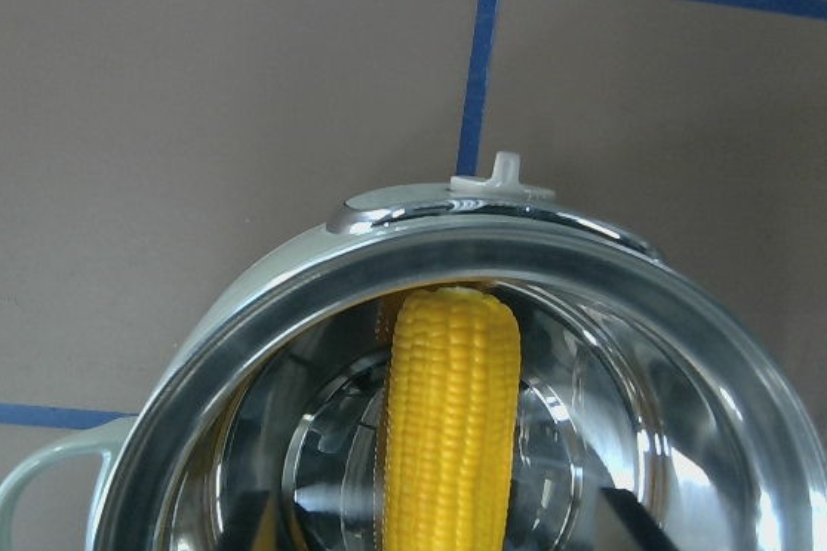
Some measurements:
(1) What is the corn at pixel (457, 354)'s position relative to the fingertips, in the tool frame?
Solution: 1.6 centimetres to the right, 1.9 centimetres up and 8.8 centimetres forward
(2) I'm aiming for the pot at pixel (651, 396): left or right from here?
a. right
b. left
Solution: a
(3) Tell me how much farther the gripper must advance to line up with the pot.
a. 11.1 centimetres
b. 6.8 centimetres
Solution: a
